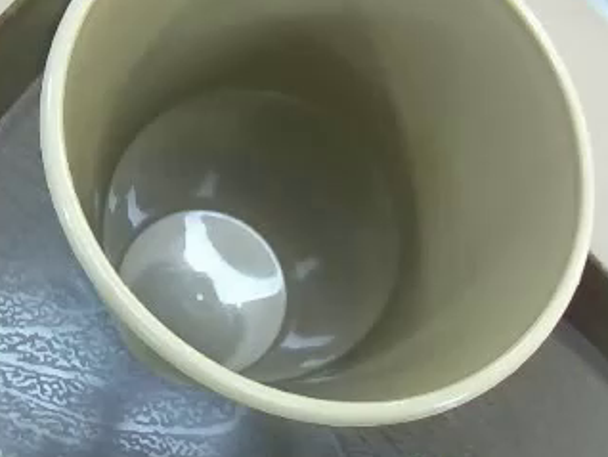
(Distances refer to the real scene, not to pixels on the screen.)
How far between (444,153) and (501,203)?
0.024 metres

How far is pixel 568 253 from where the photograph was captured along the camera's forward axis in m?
0.109

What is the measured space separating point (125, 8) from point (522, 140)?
75 millimetres

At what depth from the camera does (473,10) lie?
124 millimetres

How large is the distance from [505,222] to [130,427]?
157 millimetres

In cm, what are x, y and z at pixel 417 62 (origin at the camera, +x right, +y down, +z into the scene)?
(2.5, -3.5, 14.5)

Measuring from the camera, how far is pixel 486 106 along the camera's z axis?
0.443ft

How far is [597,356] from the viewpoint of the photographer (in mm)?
294

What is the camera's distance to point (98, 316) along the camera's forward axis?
238 mm

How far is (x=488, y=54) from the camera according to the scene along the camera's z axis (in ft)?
0.419

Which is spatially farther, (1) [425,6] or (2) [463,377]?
(1) [425,6]

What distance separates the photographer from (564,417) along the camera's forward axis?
282mm

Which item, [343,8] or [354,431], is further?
[354,431]

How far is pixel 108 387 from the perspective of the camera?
23.3 centimetres

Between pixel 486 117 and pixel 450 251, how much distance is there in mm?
36

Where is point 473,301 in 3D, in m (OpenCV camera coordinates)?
(0.034, 0.014, 0.138)

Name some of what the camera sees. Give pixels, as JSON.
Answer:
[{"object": "brown tumbler", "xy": [314, 155]}]

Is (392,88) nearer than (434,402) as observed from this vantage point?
No
